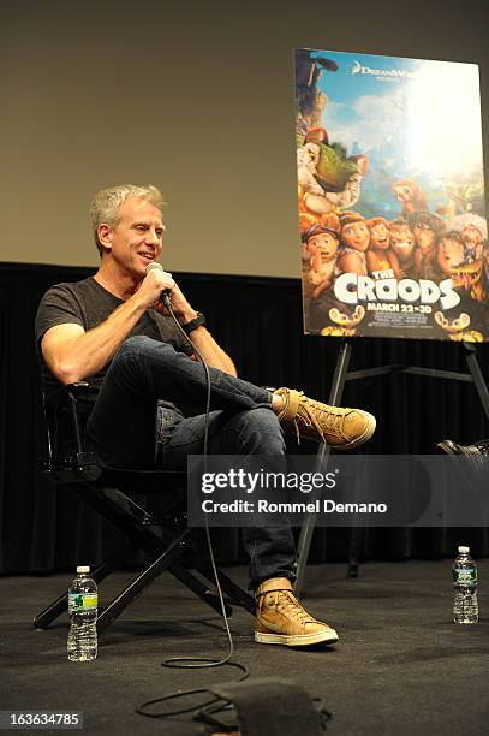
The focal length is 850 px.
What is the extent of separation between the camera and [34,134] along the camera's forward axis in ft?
12.7

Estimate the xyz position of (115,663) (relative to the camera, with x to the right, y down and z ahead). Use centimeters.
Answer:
(-27, 63, 182)

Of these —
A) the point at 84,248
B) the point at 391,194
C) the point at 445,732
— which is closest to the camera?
the point at 445,732

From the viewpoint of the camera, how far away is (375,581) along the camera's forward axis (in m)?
3.38

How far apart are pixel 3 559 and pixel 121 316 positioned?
1.94 meters

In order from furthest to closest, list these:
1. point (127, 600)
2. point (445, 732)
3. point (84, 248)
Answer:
1. point (84, 248)
2. point (127, 600)
3. point (445, 732)

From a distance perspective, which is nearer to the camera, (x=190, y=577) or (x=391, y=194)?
(x=190, y=577)

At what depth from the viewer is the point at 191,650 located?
6.41ft

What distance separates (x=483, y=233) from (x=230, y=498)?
1.50 meters

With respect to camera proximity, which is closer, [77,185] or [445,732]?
[445,732]

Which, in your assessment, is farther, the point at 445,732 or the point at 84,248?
the point at 84,248

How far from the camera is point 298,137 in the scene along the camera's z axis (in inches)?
117

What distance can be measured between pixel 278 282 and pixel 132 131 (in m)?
0.98

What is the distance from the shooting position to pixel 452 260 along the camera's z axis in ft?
10.0

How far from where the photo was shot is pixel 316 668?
5.73 ft

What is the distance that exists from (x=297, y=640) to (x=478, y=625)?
2.05 ft

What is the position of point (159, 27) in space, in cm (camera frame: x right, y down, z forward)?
(-41, -162, 406)

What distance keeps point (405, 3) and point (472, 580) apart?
3106 mm

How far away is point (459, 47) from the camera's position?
4395 millimetres

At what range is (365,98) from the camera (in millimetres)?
3059

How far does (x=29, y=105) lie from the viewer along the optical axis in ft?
12.7

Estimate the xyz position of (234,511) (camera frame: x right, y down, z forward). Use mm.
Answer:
(-25, 374, 2225)

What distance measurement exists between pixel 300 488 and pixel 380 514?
48cm
